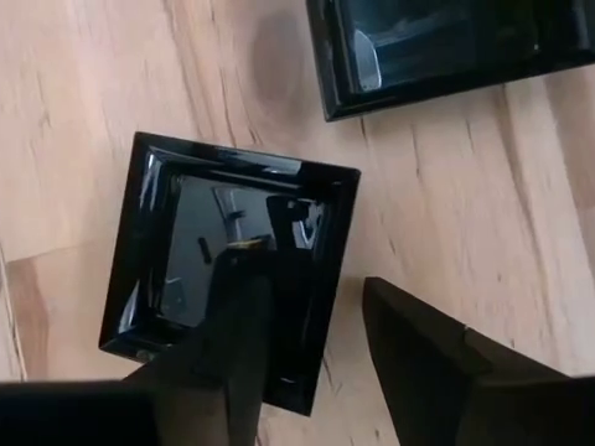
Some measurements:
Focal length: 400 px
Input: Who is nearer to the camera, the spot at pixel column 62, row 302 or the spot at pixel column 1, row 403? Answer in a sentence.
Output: The spot at pixel column 62, row 302 and the spot at pixel column 1, row 403 differ in depth, and the closer of them is the spot at pixel column 1, row 403.
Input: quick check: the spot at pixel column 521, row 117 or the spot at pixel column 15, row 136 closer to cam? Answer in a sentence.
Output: Between the spot at pixel column 521, row 117 and the spot at pixel column 15, row 136, the one closer to the camera is the spot at pixel column 521, row 117.
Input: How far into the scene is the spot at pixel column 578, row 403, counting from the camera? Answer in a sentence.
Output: The distance from the camera to the spot at pixel column 578, row 403 is 40 millimetres.
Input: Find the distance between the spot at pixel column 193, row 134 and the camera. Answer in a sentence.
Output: In this image, the depth of the spot at pixel column 193, row 134 is roughly 122 millimetres.
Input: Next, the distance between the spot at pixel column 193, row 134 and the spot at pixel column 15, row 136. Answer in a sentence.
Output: The segment joining the spot at pixel column 193, row 134 and the spot at pixel column 15, row 136 has a length of 68 millimetres.
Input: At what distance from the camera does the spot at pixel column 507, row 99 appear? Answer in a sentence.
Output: The spot at pixel column 507, row 99 sits 105 millimetres from the camera.
